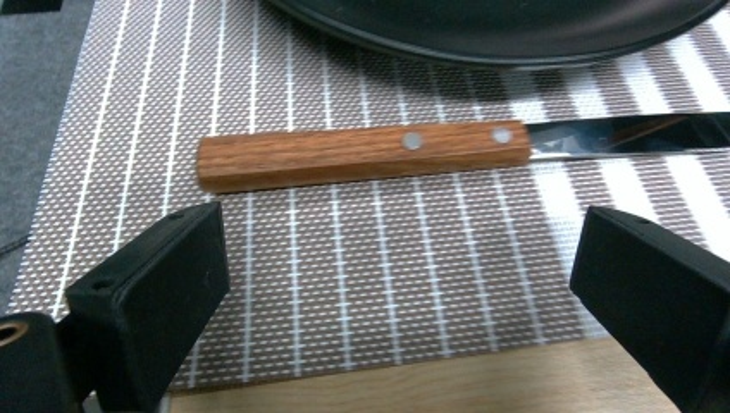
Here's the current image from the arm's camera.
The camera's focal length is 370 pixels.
- true distance pixel <486, 312> to pixel <620, 100>: 0.093 metres
- the striped mat at <345, 284> depth: 0.102 metres
- the knife at <362, 155> depth (from camera): 0.107 metres
- camera-to-pixel <488, 348> distance: 0.096 metres
- pixel <687, 50> camera distance: 0.141 metres
- camera range to pixel <281, 209>: 0.111 metres
